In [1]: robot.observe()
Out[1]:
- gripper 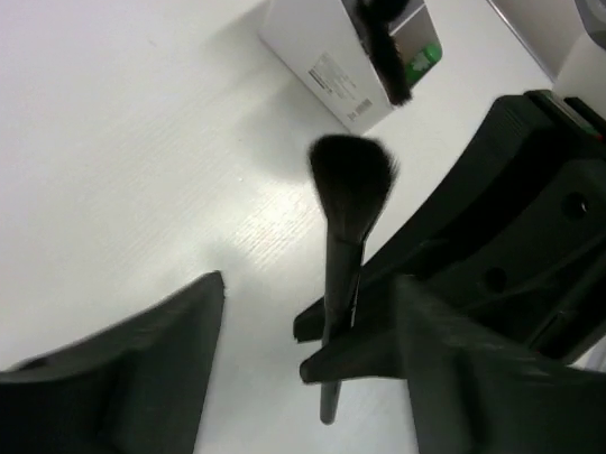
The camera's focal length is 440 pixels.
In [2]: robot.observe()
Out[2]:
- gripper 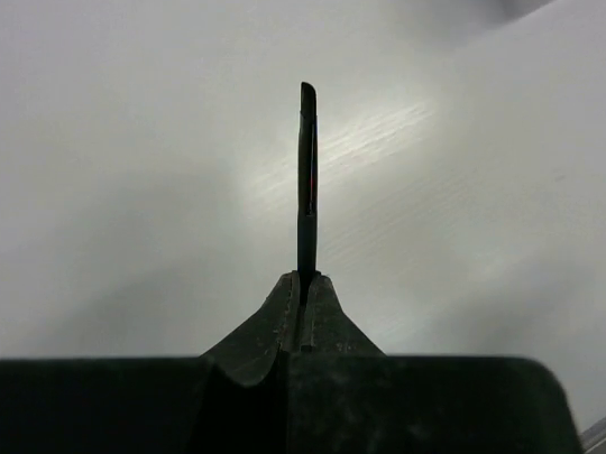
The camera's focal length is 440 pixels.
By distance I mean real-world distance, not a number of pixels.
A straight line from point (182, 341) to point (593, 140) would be 38.4 cm long.
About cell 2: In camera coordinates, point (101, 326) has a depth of 31.2 cm.
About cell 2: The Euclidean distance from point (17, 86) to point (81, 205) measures 8.4 cm.
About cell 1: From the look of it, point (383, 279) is 16.2 cm from the camera.
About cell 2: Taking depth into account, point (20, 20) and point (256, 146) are 16.7 cm apart.
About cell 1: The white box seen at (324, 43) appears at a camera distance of 37.0 cm.
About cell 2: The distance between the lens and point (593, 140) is 37.4 cm.
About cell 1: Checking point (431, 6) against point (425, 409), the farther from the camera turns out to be point (431, 6).
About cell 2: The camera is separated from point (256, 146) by 32.2 cm.
